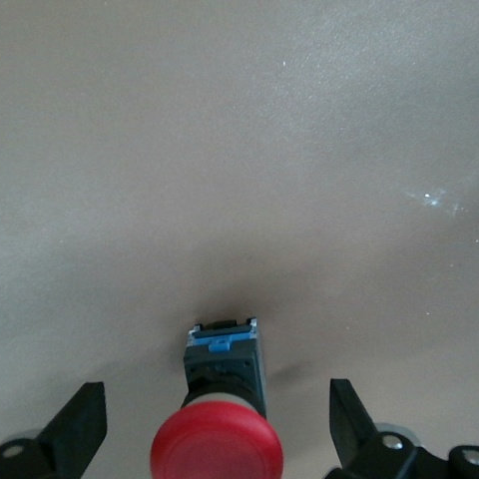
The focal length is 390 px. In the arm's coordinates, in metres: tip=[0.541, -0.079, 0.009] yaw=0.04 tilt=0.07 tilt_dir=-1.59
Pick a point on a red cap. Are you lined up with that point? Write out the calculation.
Red cap: pixel (215, 439)
Going straight down, the gripper lands at: (222, 368)
Offset right in the picture ≈ 0.003 m
Offset up in the picture ≈ 0.017 m (as if seen from straight overhead; perspective puts the point's pixel below the landing spot)
Picture right, in the arm's axes = (cos(yaw), sin(yaw)) = (cos(0.04), sin(0.04)) = (0.999, 0.040)
Picture up, in the arm's axes = (-sin(yaw), cos(yaw)) = (-0.040, 0.999)
Move = offset right × picture right + offset up × picture up = 0.003 × (0.999, 0.040) + 0.017 × (-0.040, 0.999) = (0.002, 0.017) m
New position = tip + move = (0.541, -0.079) + (0.002, 0.017) = (0.543, -0.062) m
Length of the move = √(0.002² + 0.017²) = 0.017 m
Lined up (within 0.02 m)? 0.017 < 0.02, so yes
